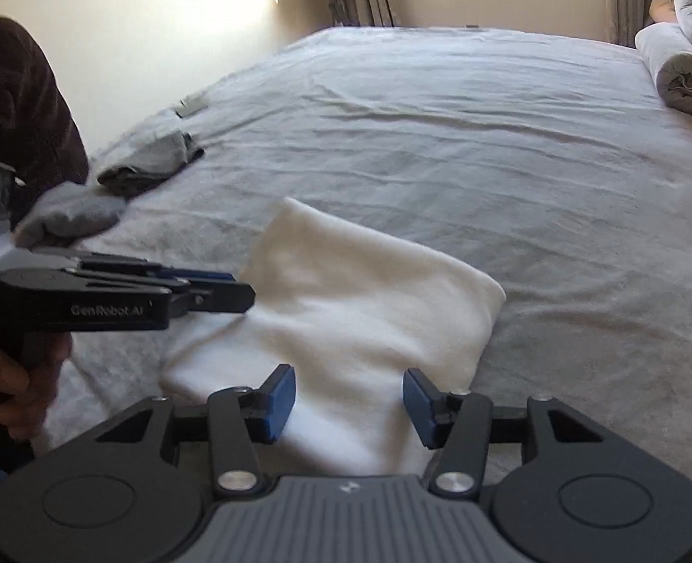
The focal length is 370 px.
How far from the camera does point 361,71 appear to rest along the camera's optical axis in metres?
0.821

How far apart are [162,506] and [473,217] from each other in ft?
1.032

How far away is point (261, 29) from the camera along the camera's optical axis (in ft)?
6.284

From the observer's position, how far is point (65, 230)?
1.448 feet

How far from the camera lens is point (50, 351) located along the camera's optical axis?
0.528 feet

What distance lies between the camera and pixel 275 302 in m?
0.219

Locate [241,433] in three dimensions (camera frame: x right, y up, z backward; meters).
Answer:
(-0.023, -0.033, -0.073)

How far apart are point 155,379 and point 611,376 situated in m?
0.316

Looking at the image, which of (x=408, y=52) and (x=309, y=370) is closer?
(x=309, y=370)

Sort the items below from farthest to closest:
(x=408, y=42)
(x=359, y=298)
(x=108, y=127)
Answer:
(x=108, y=127) → (x=408, y=42) → (x=359, y=298)

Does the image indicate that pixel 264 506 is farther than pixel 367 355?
No

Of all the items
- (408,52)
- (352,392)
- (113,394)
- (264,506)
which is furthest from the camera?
(408,52)

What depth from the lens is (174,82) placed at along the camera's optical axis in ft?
5.188

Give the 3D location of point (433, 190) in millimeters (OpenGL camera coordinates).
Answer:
(87, 90, -354)

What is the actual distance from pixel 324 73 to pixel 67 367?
0.901 meters

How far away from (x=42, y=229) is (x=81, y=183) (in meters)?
0.311

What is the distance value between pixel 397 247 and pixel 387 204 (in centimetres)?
13.1

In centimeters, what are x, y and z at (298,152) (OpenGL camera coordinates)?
(-6.6, 17.9, -49.2)

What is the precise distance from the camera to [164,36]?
1.428 metres

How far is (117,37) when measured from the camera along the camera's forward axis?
1218 mm

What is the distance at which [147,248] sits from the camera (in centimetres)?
39.0

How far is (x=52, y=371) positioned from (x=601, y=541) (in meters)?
0.245
